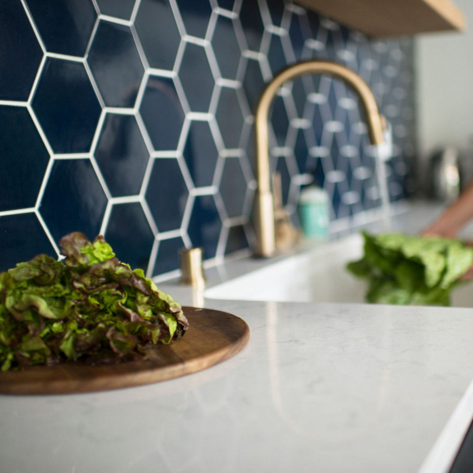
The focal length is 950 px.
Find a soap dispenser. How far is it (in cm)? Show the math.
Pixel: (313, 212)
Endpoints: (311, 184), (316, 238)
Size in pixels = √((316 - 311)² + (238 - 184)²) = 54 px
Actual size ≈ 11.7 cm
Depth = focal length × actual size / size in pixels = 950 × 11.7 / 54 = 205.8 cm
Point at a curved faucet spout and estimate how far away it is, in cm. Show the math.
Pixel: (263, 140)
Endpoints: (255, 252), (341, 65)
Size in pixels = √((341 - 255)² + (252 - 65)²) = 206 px
Actual size ≈ 38.7 cm
Depth = focal length × actual size / size in pixels = 950 × 38.7 / 206 = 178.5 cm
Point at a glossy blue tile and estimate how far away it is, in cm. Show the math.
Pixel: (66, 106)
Endpoints: (58, 59), (74, 152)
Size in pixels = √((74 - 58)² + (152 - 59)²) = 94 px
Actual size ≈ 14.5 cm
Depth = focal length × actual size / size in pixels = 950 × 14.5 / 94 = 146.5 cm
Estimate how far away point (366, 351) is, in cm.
121.2
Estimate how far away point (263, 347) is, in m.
1.240
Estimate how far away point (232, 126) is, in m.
1.861
